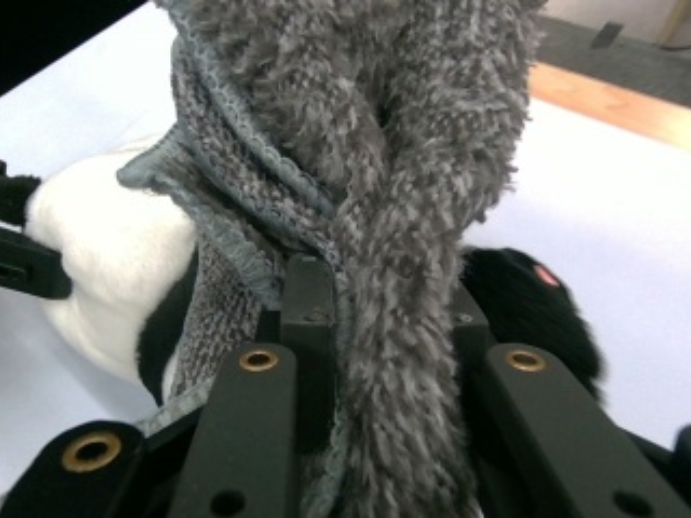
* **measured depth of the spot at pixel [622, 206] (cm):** 29
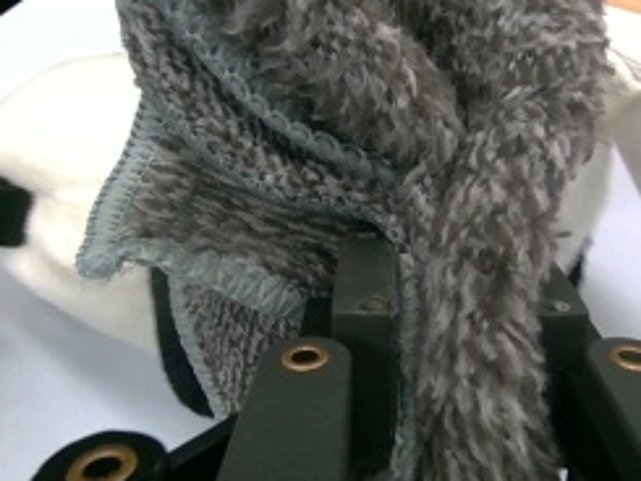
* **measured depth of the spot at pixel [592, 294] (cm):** 23
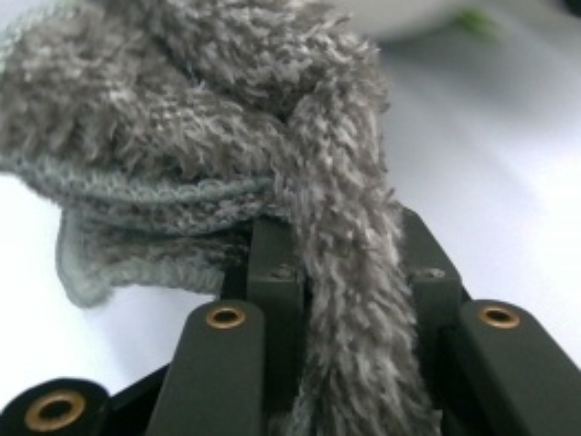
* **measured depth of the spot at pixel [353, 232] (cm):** 8
